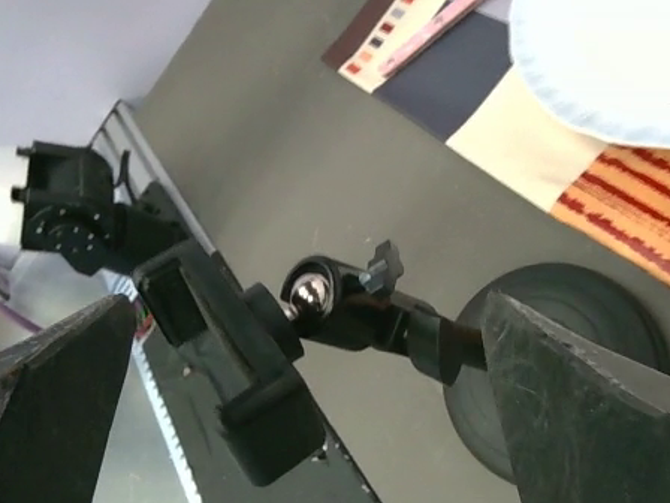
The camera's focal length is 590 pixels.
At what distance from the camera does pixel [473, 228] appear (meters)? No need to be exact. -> 0.36 m
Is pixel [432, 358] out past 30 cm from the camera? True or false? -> false
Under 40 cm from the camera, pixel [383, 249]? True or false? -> true
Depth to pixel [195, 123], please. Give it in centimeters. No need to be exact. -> 62 cm
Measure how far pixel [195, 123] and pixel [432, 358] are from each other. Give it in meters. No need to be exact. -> 0.50 m
